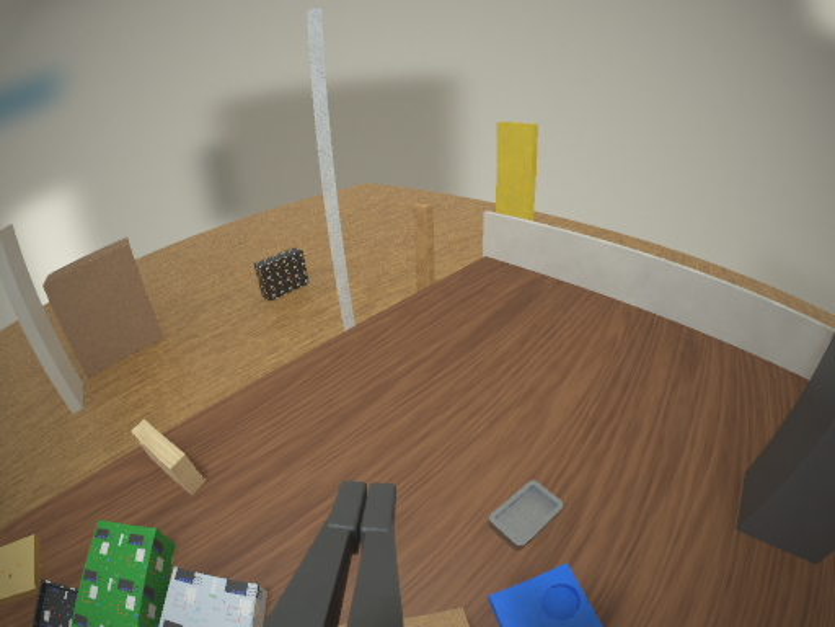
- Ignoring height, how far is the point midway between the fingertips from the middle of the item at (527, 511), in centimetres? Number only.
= 20.1
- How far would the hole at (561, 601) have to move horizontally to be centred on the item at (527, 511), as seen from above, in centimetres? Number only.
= 12.5
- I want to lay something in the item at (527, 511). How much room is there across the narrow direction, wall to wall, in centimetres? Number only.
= 4.5
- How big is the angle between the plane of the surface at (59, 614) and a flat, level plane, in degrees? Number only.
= 0
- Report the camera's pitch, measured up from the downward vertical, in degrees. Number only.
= 59
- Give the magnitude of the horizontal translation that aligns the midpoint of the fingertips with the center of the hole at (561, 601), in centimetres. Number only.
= 15.2
